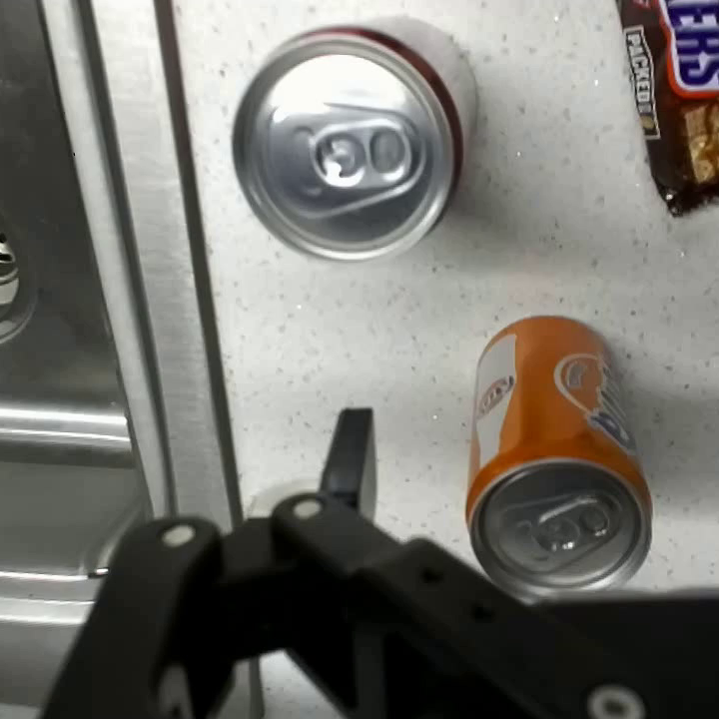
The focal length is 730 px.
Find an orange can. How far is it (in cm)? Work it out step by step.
Pixel: (557, 398)
Edge pixels: (470, 468), (631, 440)
Size in the image = √((631 − 470)² + (468 − 440)²) = 163 px
True size ≈ 5.0 cm
Depth = focal length × true size / size in the image = 730 × 5.0 / 163 = 22.4 cm
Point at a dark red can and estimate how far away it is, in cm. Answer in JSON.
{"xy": [348, 144], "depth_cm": 17.4}
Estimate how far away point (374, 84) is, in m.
0.167
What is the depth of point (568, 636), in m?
0.078
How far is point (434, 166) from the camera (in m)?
0.174
